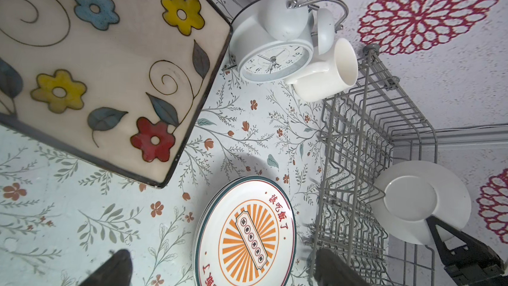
Q: How far does the TCP still need to travel forward to reach the level of the flower-patterned square plate near [90, 51] in cm? Answer in a sentence.
A: Along where the gripper points, the separation between its tips and the flower-patterned square plate near [90, 51] is 12.5 cm.
Q: How far left or right should I steer the arm to line up with the flower-patterned square plate near [90, 51] in cm? Answer in a sentence.
A: To line the gripper up with the flower-patterned square plate near [90, 51], it needs to move 11.8 cm to the left.
